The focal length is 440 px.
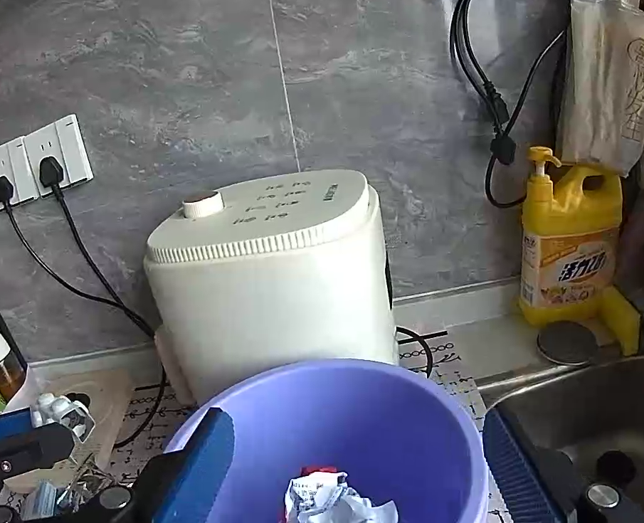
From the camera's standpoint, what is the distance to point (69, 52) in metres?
0.43

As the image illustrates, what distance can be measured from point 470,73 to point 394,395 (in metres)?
0.38

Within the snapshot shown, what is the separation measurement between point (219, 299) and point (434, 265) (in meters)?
0.34

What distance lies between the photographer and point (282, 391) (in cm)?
30.7

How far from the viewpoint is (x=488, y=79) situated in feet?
1.55

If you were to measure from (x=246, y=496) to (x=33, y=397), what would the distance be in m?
0.49

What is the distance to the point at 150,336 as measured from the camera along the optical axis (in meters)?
0.58

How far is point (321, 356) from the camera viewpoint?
33.4 cm

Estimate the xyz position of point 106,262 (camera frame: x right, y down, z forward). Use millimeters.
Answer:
(-294, -2, 545)

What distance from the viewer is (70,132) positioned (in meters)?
0.46

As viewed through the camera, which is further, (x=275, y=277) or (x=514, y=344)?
(x=514, y=344)

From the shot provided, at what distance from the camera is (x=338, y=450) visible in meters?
0.32

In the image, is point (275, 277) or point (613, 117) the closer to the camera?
point (275, 277)

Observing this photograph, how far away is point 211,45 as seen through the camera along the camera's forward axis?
449mm

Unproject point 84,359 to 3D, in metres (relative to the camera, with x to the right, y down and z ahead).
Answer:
(-0.372, 0.144, 0.595)

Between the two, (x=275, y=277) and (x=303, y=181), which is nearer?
(x=275, y=277)

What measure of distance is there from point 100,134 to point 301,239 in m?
0.35
